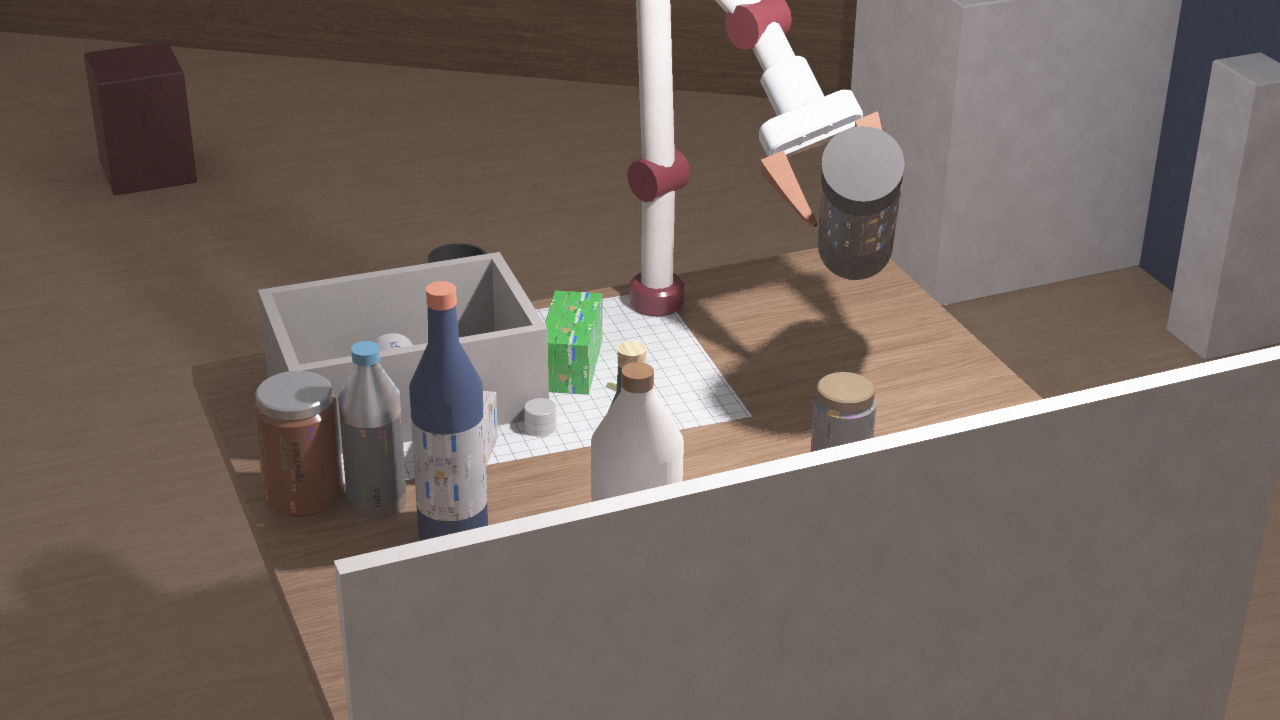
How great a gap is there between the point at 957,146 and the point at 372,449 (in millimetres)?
2165

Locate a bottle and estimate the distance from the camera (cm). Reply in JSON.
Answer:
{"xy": [447, 426], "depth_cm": 198.4}

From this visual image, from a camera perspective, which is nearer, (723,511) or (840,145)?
(723,511)

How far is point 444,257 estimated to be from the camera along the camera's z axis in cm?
245.5

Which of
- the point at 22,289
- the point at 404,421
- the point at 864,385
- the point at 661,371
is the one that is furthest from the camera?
the point at 22,289

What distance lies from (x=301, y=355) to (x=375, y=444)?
332 mm

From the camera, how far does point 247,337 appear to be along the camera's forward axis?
4009 mm

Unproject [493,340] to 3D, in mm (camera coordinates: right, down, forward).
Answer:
(-168, -22, 2217)

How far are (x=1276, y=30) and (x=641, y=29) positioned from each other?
6.156ft

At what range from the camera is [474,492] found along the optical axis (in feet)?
6.696

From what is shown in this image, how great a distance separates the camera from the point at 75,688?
3.066 meters

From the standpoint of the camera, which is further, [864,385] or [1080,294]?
[1080,294]

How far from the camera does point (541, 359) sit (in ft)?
7.391

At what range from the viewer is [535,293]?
4.179 m

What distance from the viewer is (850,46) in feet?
16.334

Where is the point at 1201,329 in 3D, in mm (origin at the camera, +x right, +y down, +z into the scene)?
(1149, -62, 3948)

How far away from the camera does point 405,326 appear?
2386 millimetres

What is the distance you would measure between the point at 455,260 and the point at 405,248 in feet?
6.575
